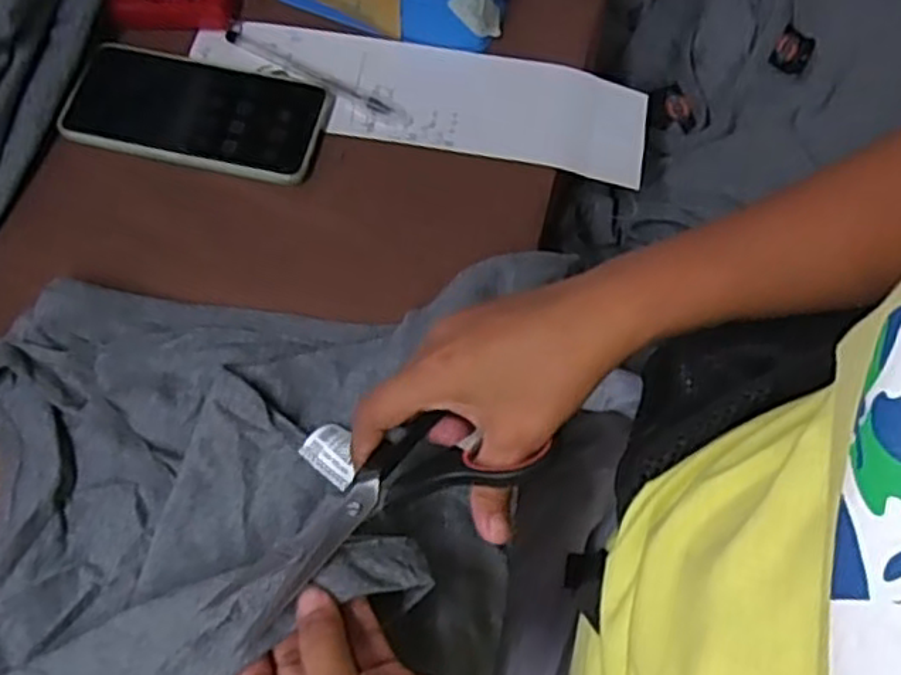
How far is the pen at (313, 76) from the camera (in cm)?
55.8
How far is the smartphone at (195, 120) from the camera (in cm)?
53.8
